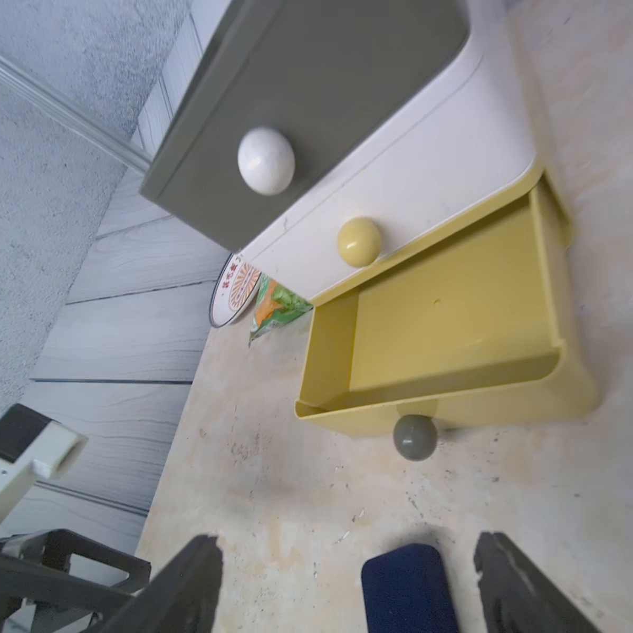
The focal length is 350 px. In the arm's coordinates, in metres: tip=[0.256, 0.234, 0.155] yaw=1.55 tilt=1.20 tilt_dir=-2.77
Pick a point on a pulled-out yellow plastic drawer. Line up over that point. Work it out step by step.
Pulled-out yellow plastic drawer: pixel (448, 341)
Where the gripper would land: (550, 564)
Gap right in the picture ~ -0.034 m
Gap up in the picture ~ 0.137 m
Picture right, in the arm's axes = (cos(yaw), sin(yaw)) = (cos(1.55), sin(1.55)) = (0.021, 1.000)
Picture up, in the arm's axes = (-sin(yaw), cos(yaw)) = (-1.000, 0.021)
Move = gap right * picture right + gap up * picture up = -0.034 * (0.021, 1.000) + 0.137 * (-1.000, 0.021) = (-0.138, -0.031) m
New position = tip + move = (0.256, 0.234) + (-0.138, -0.031) = (0.118, 0.203) m
Length of the move = sqrt((-0.138)**2 + (-0.031)**2) = 0.141 m
Lined up already (within 0.02 m)? 0.141 >= 0.02, so no
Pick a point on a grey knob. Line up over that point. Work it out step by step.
Grey knob: pixel (416, 433)
Where the gripper would land: (550, 564)
Gap right in the picture ~ -0.047 m
Gap up in the picture ~ 0.064 m
Picture right, in the arm's axes = (cos(yaw), sin(yaw)) = (cos(1.55), sin(1.55)) = (0.021, 1.000)
Picture up, in the arm's axes = (-sin(yaw), cos(yaw)) = (-1.000, 0.021)
Move = gap right * picture right + gap up * picture up = -0.047 * (0.021, 1.000) + 0.064 * (-1.000, 0.021) = (-0.065, -0.046) m
New position = tip + move = (0.256, 0.234) + (-0.065, -0.046) = (0.191, 0.188) m
Length of the move = sqrt((-0.065)**2 + (-0.046)**2) = 0.080 m
Lined up already (within 0.02 m)? 0.080 >= 0.02, so no
